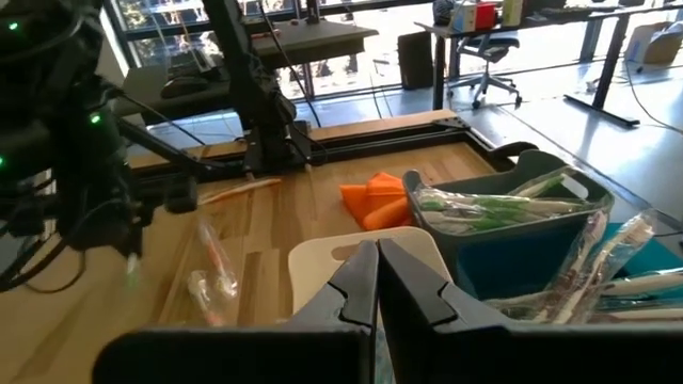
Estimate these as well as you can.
Looking through the camera, the white bin seen at (319, 261) is about 13.7 inches away.
From where the picture was taken, point (402, 365) is about 3.0 inches away.
A string stretched from the white bin seen at (319, 261) to point (402, 365) would measure 10.9 inches.
Comparing point (608, 31) with point (510, 270), the object at greater depth is point (608, 31).
The distance between the lens and point (111, 22) is 118.4 inches.
The distance separating point (48, 67) and point (510, 270) is roughly 18.2 inches.
The camera sees point (140, 41) at a depth of 123.5 inches.
